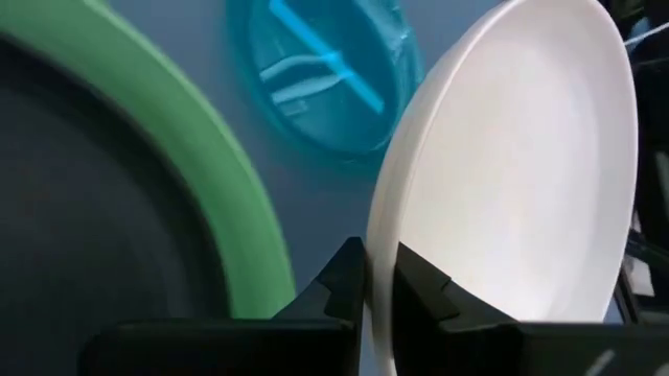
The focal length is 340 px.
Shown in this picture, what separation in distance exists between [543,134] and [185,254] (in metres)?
0.176

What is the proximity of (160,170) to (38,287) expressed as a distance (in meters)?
0.057

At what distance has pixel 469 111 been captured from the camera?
0.134 meters

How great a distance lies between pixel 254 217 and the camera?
135 mm

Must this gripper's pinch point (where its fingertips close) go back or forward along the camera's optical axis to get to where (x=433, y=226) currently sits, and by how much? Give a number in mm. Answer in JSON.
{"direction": "forward", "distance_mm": 23}

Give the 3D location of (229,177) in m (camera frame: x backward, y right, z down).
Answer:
(-0.132, -0.042, -0.006)

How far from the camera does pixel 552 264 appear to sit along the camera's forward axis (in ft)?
0.634

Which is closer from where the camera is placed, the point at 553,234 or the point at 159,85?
the point at 159,85

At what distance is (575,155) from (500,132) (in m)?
0.071

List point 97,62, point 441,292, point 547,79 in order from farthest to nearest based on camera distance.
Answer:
point 547,79 → point 97,62 → point 441,292

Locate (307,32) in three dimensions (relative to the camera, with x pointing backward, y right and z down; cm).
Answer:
(-21.3, -1.9, -10.0)

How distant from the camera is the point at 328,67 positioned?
0.722ft

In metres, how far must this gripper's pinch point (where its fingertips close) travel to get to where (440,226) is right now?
0.040

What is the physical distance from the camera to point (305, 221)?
19.5 cm

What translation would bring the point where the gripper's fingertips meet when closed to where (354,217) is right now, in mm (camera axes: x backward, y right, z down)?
(-110, 1, -2)

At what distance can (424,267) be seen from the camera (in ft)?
0.268

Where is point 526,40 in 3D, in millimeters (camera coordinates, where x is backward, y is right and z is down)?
(-139, 78, -63)

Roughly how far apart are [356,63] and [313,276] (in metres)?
0.147

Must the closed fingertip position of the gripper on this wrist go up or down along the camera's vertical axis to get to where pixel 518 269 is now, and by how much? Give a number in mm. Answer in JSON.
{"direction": "down", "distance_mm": 22}

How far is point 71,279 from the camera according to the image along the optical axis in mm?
123

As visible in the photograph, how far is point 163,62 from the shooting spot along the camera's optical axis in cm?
12.0

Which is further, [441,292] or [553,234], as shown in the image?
[553,234]

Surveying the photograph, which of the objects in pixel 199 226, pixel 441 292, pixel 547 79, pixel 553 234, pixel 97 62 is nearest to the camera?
pixel 441 292

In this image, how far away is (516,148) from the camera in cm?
15.8

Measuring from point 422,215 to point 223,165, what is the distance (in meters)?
0.079

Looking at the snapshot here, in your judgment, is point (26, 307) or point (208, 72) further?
point (208, 72)

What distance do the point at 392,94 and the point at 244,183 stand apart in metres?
0.160
